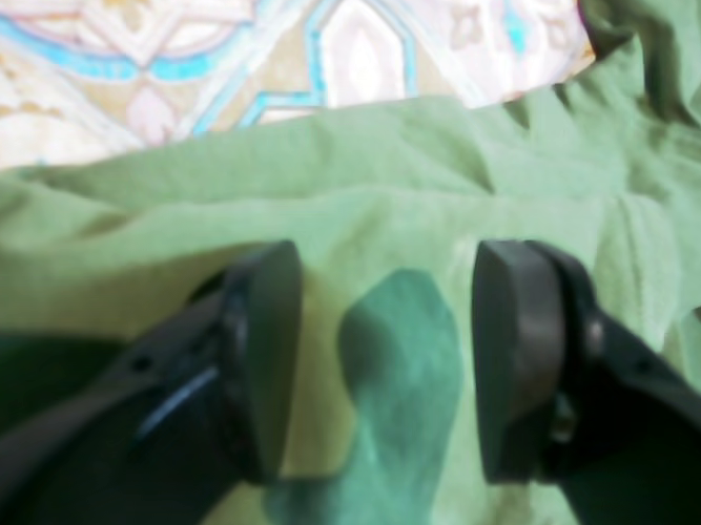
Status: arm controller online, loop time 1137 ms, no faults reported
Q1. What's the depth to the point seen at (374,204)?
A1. around 13.9 centimetres

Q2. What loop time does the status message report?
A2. 1137 ms

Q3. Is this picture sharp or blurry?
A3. Quite blurry and soft

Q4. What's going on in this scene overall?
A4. A gripper with two dark fingers is positioned over a piece of wrinkled green fabric, with a shadow falling between the fingers. Behind the fabric is a pale surface with a decorative pattern in blue, beige and pink.

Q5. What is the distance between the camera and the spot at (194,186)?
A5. around 13.4 centimetres

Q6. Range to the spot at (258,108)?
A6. around 15.1 centimetres

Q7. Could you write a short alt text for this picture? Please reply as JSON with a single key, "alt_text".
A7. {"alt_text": "Two dark gripper fingers over a rumpled green cloth lying on an ornately patterned surface"}

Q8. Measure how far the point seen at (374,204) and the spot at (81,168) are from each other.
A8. around 6.4 centimetres

